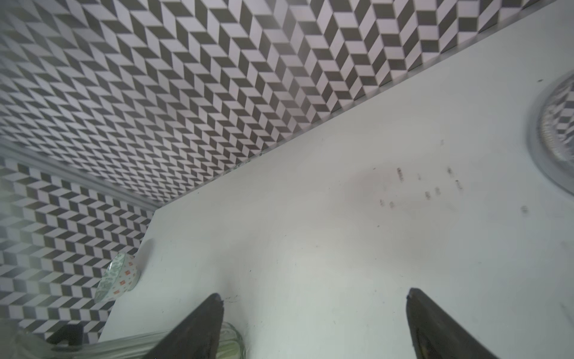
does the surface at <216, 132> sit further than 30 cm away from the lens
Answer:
yes
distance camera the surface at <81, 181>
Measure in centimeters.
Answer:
57.8 cm
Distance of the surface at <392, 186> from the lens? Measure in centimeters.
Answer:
26.7 cm
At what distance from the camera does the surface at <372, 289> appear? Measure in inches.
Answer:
8.7 in
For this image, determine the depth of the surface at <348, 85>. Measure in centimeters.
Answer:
37.9 cm
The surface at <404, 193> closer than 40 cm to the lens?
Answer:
yes
